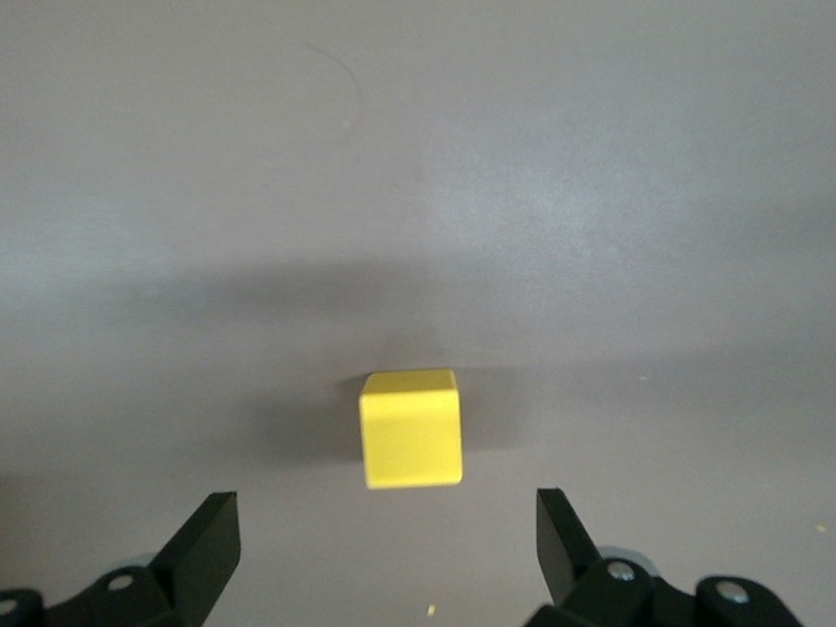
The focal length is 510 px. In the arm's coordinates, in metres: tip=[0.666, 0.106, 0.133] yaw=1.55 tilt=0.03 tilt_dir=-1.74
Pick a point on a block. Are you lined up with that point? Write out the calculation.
Block: at (413, 427)
Spot straight below the gripper: (404, 415)
Offset right in the picture ≈ 0.004 m
Offset up in the picture ≈ -0.006 m
Picture right, in the arm's axes = (cos(yaw), sin(yaw)) = (cos(1.55), sin(1.55)) = (0.021, 1.000)
Picture up, in the arm's axes = (-sin(yaw), cos(yaw)) = (-1.000, 0.021)
Move = offset right * picture right + offset up * picture up = 0.004 * (0.021, 1.000) + (-0.006) * (-1.000, 0.021) = (0.006, 0.004) m
Target = tip + move = (0.666, 0.106) + (0.006, 0.004) = (0.672, 0.110) m
Length of the move = sqrt(0.006^2 + 0.004^2) = 0.007 m
Lined up (within 0.02 m)? 0.007 < 0.02, so yes
